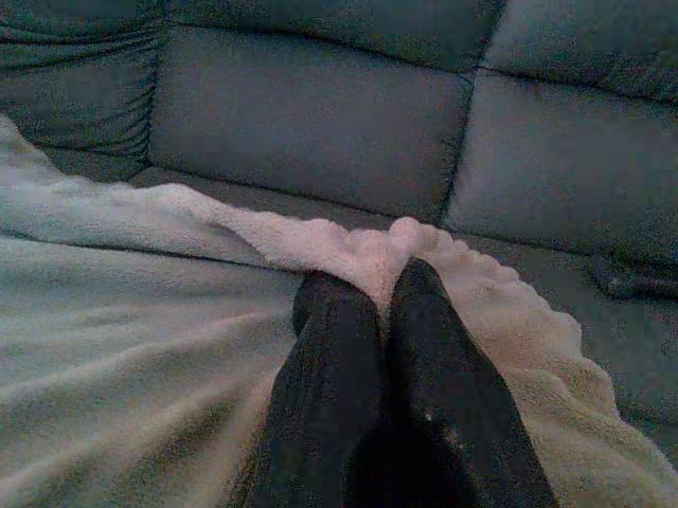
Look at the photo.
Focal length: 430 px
Out of the spot at (x=170, y=432) and the spot at (x=117, y=300), closest to the camera is the spot at (x=170, y=432).
The camera is separated from the spot at (x=332, y=119) by 68.7 cm.
The spot at (x=535, y=35) and the spot at (x=117, y=300) sit about 71.8 cm from each other.
Weighing the spot at (x=125, y=340) against the spot at (x=517, y=252) for camera distance, the nearer is the spot at (x=125, y=340).
